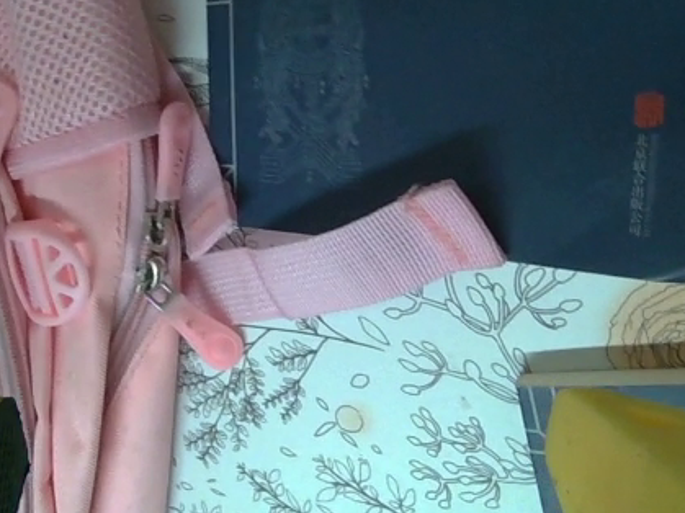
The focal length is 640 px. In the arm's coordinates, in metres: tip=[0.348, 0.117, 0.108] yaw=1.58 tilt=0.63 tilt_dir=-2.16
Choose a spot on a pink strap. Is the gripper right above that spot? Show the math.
Pink strap: at (337, 262)
Spot straight below the gripper: (444, 287)
Error right in the picture ≈ -0.027 m
Error up in the picture ≈ 0.006 m
Picture right, in the arm's axes = (cos(yaw), sin(yaw)) = (cos(1.58), sin(1.58)) = (-0.009, 1.000)
Picture up, in the arm's axes = (-sin(yaw), cos(yaw)) = (-1.000, -0.009)
Move = error right × picture right + error up × picture up = -0.027 × (-0.009, 1.000) + 0.006 × (-1.000, -0.009) = (-0.006, -0.027) m
Goal = tip + move = (0.348, 0.117) + (-0.006, -0.027) = (0.342, 0.090) m
Distance to move = √((-0.006)² + (-0.027)²) = 0.028 m
Lined up (within 0.02 m)? 0.028 ≥ 0.02, so no
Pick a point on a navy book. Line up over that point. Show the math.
Navy book: at (452, 33)
Spot straight below the gripper: (444, 287)
Error right in the picture ≈ 0.001 m
Error up in the picture ≈ 0.064 m
Picture right, in the arm's axes = (cos(yaw), sin(yaw)) = (cos(1.58), sin(1.58)) = (-0.009, 1.000)
Picture up, in the arm's axes = (-sin(yaw), cos(yaw)) = (-1.000, -0.009)
Move = error right × picture right + error up × picture up = 0.001 × (-0.009, 1.000) + 0.064 × (-1.000, -0.009) = (-0.064, 0.000) m
Goal = tip + move = (0.348, 0.117) + (-0.064, 0.000) = (0.284, 0.117) m
Distance to move = √((-0.064)² + 0.000²) = 0.064 m
Lined up before moving (within 0.02 m)? 0.064 ≥ 0.02, so no
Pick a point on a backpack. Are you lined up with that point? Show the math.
Backpack: at (61, 33)
Spot straight below the gripper: (444, 287)
Error right in the picture ≈ -0.106 m
Error up in the picture ≈ 0.070 m
Picture right, in the arm's axes = (cos(yaw), sin(yaw)) = (cos(1.58), sin(1.58)) = (-0.009, 1.000)
Picture up, in the arm's axes = (-sin(yaw), cos(yaw)) = (-1.000, -0.009)
Move = error right × picture right + error up × picture up = -0.106 × (-0.009, 1.000) + 0.070 × (-1.000, -0.009) = (-0.069, -0.107) m
Goal = tip + move = (0.348, 0.117) + (-0.069, -0.107) = (0.279, 0.010) m
Distance to move = √((-0.069)² + (-0.107)²) = 0.127 m
Lined up (within 0.02 m)? 0.127 ≥ 0.02, so no
